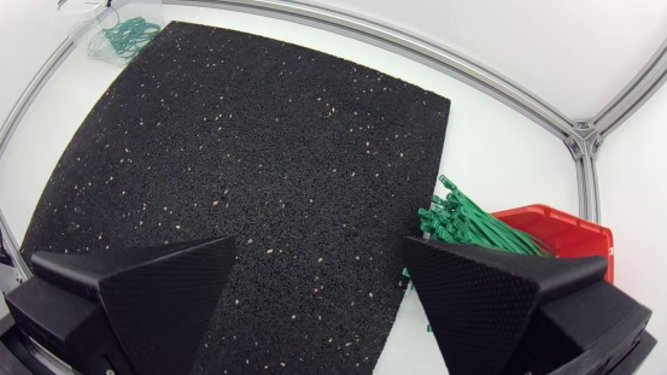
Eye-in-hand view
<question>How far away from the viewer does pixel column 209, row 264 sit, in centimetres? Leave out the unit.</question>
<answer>7.9</answer>
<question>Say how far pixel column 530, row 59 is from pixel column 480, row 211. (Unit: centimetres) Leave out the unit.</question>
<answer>36.7</answer>
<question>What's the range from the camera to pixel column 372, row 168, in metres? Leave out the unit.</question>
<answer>0.359</answer>
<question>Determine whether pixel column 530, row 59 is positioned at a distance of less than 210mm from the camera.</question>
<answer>No</answer>
